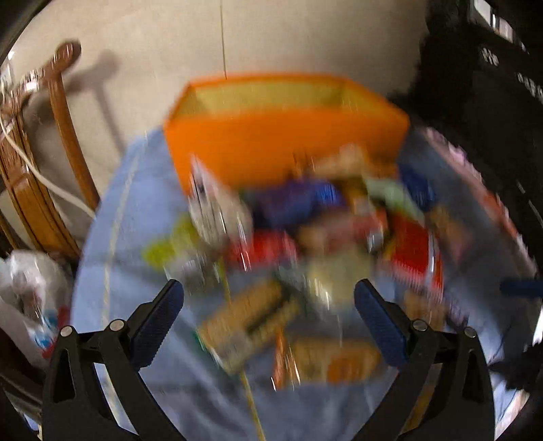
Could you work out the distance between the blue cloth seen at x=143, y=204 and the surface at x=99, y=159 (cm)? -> Estimated: 35.2 cm.
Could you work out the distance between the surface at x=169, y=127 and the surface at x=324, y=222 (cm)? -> Estimated: 18.9 cm.
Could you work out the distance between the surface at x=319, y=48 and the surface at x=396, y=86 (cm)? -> Estimated: 25.7 cm.
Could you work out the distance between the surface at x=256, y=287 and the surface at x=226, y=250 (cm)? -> Estimated: 4.5 cm.
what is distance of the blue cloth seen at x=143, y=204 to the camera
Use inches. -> Looks like 10.8 in.
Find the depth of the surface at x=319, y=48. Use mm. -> Roughly 329 mm from the viewpoint.
